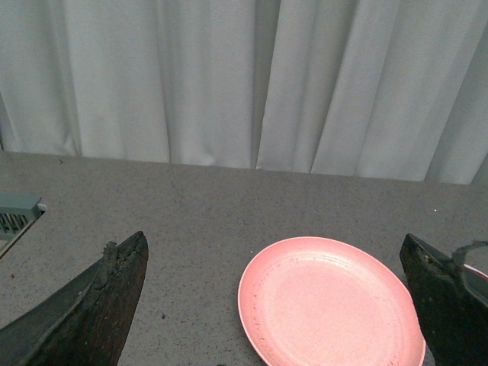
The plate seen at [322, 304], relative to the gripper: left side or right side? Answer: Right.
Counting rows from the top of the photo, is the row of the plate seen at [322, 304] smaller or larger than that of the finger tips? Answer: The row number is larger for the plate seen at [322, 304].
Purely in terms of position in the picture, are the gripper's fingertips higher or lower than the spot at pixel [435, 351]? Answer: The gripper's fingertips are higher in the picture.
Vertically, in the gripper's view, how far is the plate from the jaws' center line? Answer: The plate is 268 mm down.
